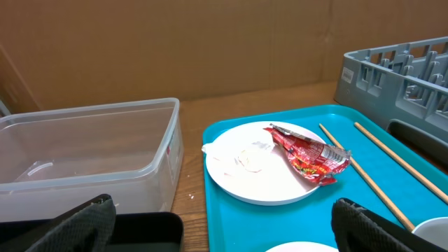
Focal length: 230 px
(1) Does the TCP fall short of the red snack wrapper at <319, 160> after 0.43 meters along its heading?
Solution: no
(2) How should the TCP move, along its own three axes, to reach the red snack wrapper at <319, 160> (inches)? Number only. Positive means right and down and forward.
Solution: [+5.1, +4.2, +7.3]
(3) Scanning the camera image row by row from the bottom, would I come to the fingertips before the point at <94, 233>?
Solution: no
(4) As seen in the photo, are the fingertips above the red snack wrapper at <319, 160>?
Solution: no
